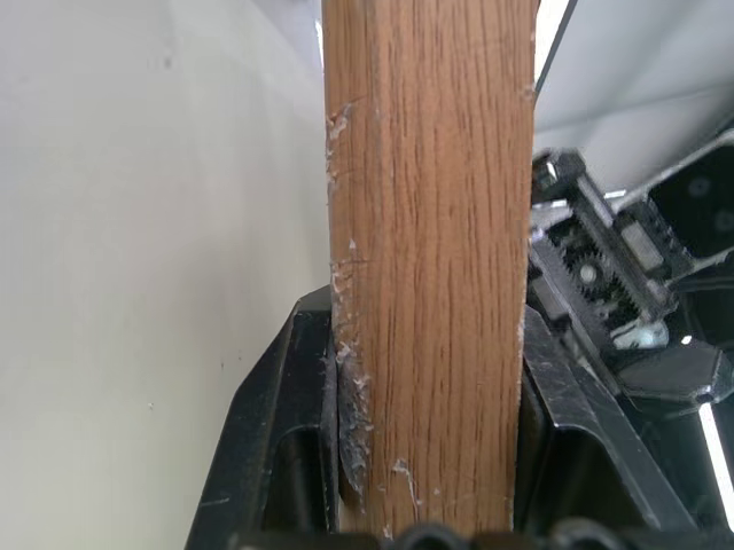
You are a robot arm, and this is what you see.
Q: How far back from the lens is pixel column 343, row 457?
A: Around 2.6 in
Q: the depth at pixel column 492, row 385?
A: Around 2.5 in
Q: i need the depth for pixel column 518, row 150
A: Around 2.4 in
